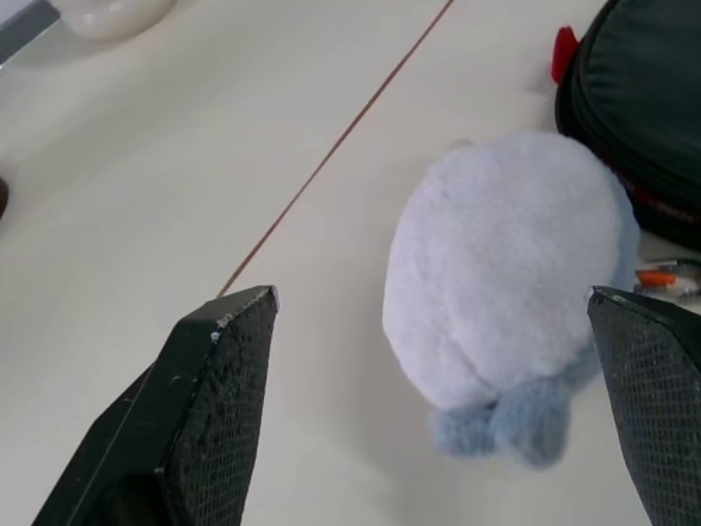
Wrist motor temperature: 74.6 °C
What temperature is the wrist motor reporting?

74.6 °C

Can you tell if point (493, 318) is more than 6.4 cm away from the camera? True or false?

True.

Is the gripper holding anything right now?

No, its fingers are open and don't appear to be holding anything.

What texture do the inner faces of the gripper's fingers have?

A fine grid-like mesh

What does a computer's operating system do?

It manages the computer's hardware and lets other programs run on it.

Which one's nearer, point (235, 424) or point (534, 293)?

Point (235, 424).

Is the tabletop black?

No, the tabletop is white or off-white.

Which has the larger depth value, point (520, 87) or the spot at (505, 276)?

Point (520, 87).

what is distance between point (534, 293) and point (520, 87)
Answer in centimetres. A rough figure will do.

14 cm.

